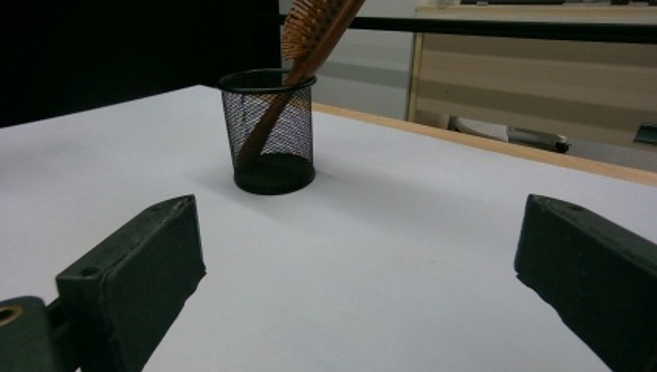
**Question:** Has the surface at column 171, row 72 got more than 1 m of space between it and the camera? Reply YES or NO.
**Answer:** YES

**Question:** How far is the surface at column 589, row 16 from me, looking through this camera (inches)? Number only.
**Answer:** 40.7

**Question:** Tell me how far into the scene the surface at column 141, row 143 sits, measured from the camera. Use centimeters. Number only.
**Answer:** 42.9

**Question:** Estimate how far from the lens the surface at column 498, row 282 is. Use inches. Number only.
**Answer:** 8.5

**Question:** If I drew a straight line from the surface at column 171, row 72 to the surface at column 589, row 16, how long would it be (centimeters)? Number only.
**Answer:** 155.7

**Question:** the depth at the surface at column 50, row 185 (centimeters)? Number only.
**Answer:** 33.3

